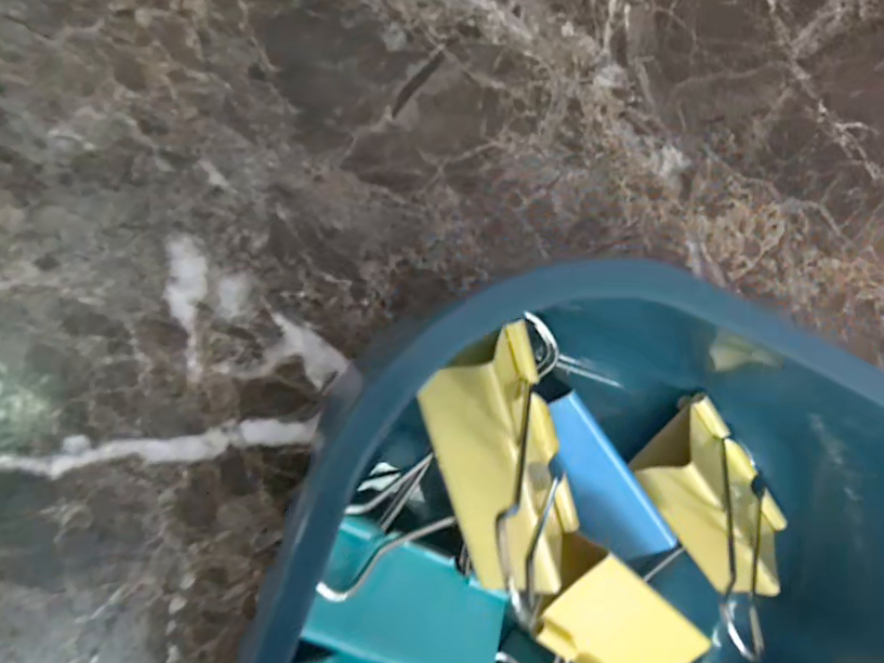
Q1. If a vertical line is drawn on the image halfway between the teal clip located at (x=401, y=612) and the yellow clip located at (x=690, y=468), is the yellow clip located at (x=690, y=468) to its left or right?
A1. right

Q2. After the wrist spins the camera half a turn around its viewing axis, where would the yellow clip located at (x=690, y=468) be relative to the teal clip located at (x=401, y=612): left or right?
A2. left

